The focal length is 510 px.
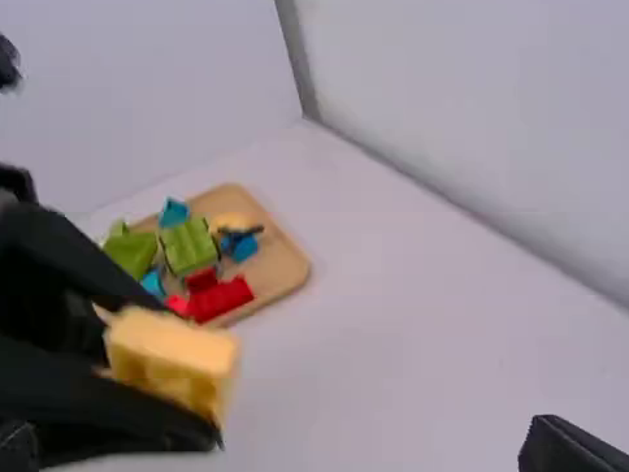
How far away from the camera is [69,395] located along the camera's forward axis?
0.426 ft

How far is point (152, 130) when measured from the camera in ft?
2.57

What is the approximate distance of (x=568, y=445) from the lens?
8.2cm

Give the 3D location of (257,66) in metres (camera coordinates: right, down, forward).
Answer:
(-0.091, -0.267, 0.815)

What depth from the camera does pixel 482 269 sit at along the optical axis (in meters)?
0.50

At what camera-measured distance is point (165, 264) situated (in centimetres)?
59.9

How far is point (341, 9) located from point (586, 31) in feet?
1.22

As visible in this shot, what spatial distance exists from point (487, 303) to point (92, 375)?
38.8 cm

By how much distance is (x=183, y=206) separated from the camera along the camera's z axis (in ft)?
2.25

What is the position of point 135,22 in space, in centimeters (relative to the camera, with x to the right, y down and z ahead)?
(-24.9, -29.7, 70.5)

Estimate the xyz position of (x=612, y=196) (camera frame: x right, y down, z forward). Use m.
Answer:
(0.238, -0.031, 0.424)

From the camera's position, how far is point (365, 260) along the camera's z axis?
54.3cm

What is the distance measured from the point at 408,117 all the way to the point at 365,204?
123 millimetres

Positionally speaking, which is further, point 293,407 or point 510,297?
point 510,297

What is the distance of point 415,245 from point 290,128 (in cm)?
40.1

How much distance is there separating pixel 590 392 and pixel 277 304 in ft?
0.92

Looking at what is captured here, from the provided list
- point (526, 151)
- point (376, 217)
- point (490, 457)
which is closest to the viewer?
point (490, 457)

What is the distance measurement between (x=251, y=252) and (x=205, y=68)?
13.66 inches

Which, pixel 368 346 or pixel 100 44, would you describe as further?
pixel 100 44

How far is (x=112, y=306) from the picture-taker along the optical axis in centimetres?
15.4

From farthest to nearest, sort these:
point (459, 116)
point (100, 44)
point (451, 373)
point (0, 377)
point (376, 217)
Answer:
1. point (100, 44)
2. point (376, 217)
3. point (459, 116)
4. point (451, 373)
5. point (0, 377)

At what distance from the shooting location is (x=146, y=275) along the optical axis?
1.849 feet

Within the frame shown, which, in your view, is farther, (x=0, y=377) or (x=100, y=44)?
(x=100, y=44)
